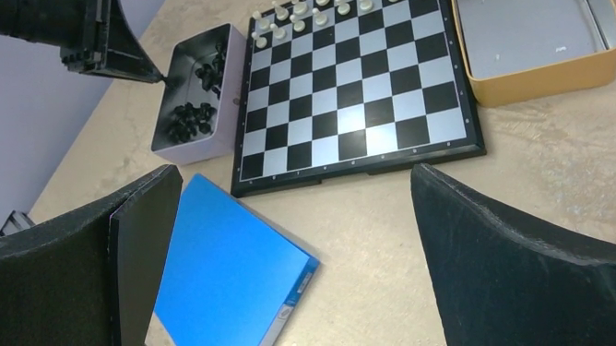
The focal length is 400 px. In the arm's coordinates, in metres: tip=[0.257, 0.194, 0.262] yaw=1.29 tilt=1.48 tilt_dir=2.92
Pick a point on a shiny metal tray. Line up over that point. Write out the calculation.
Shiny metal tray: at (534, 6)
Going straight down, the gripper lands at: (446, 289)
Gap right in the image: about 0.140 m
Gap up in the image: about 0.256 m
Image right, in the arm's axes = (cos(yaw), sin(yaw)) = (cos(1.29), sin(1.29)) = (0.277, 0.961)
Image up, in the arm's axes = (-sin(yaw), cos(yaw)) = (-0.961, 0.277)
Move = gap right * image right + gap up * image up = 0.140 * (0.277, 0.961) + 0.256 * (-0.961, 0.277) = (-0.207, 0.205) m
Target = tip + move = (0.257, 0.194) + (-0.207, 0.205) = (0.050, 0.399) m
Distance to move = sqrt((-0.207)^2 + 0.205^2) = 0.291 m
Lined up already (within 0.02 m)? 0.291 >= 0.02, so no
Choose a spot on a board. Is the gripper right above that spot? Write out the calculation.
Board: at (358, 103)
Going straight down, the gripper lands at: (446, 289)
Gap right in the image: about -0.053 m
Gap up in the image: about 0.194 m
Image right, in the arm's axes = (cos(yaw), sin(yaw)) = (cos(1.29), sin(1.29)) = (0.277, 0.961)
Image up, in the arm's axes = (-sin(yaw), cos(yaw)) = (-0.961, 0.277)
Move = gap right * image right + gap up * image up = -0.053 * (0.277, 0.961) + 0.194 * (-0.961, 0.277) = (-0.201, 0.003) m
Target = tip + move = (0.257, 0.194) + (-0.201, 0.003) = (0.056, 0.197) m
Distance to move = sqrt((-0.201)^2 + 0.003^2) = 0.201 m
Lined up (within 0.02 m)? 0.201 >= 0.02, so no
